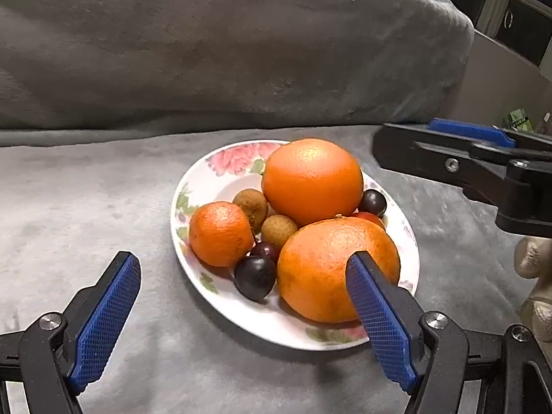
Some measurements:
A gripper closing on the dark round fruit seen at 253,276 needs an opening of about 23 mm.
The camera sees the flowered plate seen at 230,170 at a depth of 252 mm.
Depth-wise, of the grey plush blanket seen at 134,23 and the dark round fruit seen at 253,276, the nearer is the dark round fruit.
